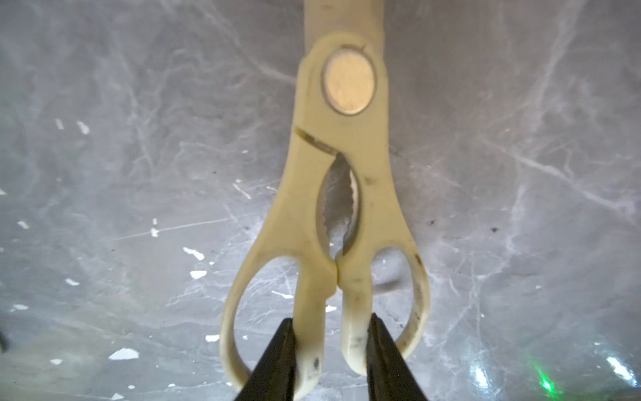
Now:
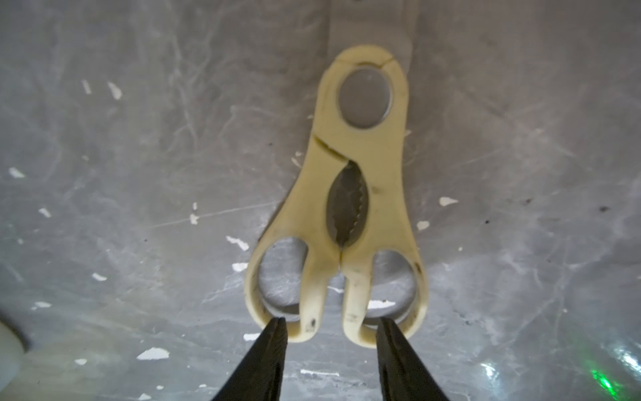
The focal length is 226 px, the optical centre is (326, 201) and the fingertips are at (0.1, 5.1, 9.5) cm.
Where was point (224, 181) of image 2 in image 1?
[178, 201]
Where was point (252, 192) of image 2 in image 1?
[203, 211]
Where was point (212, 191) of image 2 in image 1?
[168, 209]
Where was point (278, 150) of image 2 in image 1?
[222, 177]
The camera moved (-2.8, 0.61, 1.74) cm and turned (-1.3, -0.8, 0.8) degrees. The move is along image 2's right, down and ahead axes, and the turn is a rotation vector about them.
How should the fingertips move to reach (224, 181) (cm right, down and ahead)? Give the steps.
Match in image 1: (178, 201)
Lens distortion: small
Without the rotation = (178, 201) rotated by (1.3, 0.8, -0.8) degrees = (182, 198)
Shift in x = 182 - 224 = -42 px
Pixels from centre = 182 - 326 = -144 px
Depth = (focal length · move right - pixels from centre · move ahead) / shift = (226 · (-2.8) - (-144) · 1.74) / (-42) = (-632.8 - (-250.56)) / (-42) = -382.24 / (-42) = 9.1 cm
Right of the camera = (x - centre x) · depth / focal length = (224 - 326) · 9.1 / 226 = -4.1 cm
Down from the camera = (y - centre y) · depth / focal length = (181 - 201) · 9.1 / 226 = -0.8 cm
Offset = (right, down, depth) - fingertips = (-4.1, -0.8, 9.1) - (0.1, 5.1, 9.5) = (-4.2, -5.9, -0.4) cm
If I closed now, would that point be between the fingertips? no
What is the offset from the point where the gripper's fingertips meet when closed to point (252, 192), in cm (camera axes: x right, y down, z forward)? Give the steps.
Match in image 1: (203, 211)
Lens distortion: small
Without the rotation = (203, 211) rotated by (1.3, 0.8, -0.8) degrees = (207, 207)
Shift in x = 207 - 252 = -45 px
Pixels from centre = 207 - 326 = -119 px
Depth = (focal length · move right - pixels from centre · move ahead) / shift = (226 · (-2.8) - (-119) · 1.74) / (-45) = (-632.8 - (-207.06)) / (-45) = -425.74 / (-45) = 9.5 cm
Right of the camera = (x - centre x) · depth / focal length = (252 - 326) · 9.5 / 226 = -3.1 cm
Down from the camera = (y - centre y) · depth / focal length = (192 - 201) · 9.5 / 226 = -0.4 cm
Offset = (right, down, depth) - fingertips = (-3.1, -0.4, 9.5) - (0.1, 5.1, 9.5) = (-3.2, -5.5, 0.0) cm
If I closed now, would that point be between the fingertips? no
